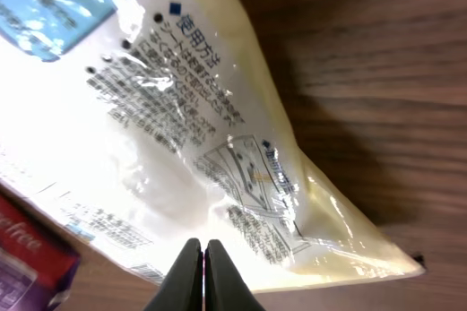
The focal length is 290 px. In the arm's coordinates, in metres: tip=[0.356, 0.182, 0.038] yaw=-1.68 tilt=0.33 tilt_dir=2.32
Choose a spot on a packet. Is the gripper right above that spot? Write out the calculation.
Packet: pixel (108, 104)
Going straight down, the gripper lands at: (213, 209)
Offset right in the picture ≈ -0.030 m
Offset up in the picture ≈ 0.045 m
Picture right, in the arm's axes = (cos(yaw), sin(yaw)) = (cos(-1.68), sin(-1.68)) = (-0.109, -0.994)
Picture up, in the arm's axes = (-sin(yaw), cos(yaw)) = (0.994, -0.109)
Move = offset right × picture right + offset up × picture up = -0.030 × (-0.109, -0.994) + 0.045 × (0.994, -0.109) = (0.048, 0.025) m
New position = tip + move = (0.356, 0.182) + (0.048, 0.025) = (0.404, 0.207) m
Distance to move = √(0.048² + 0.025²) = 0.054 m
Lined up (within 0.02 m)? 0.054 ≥ 0.02, so no
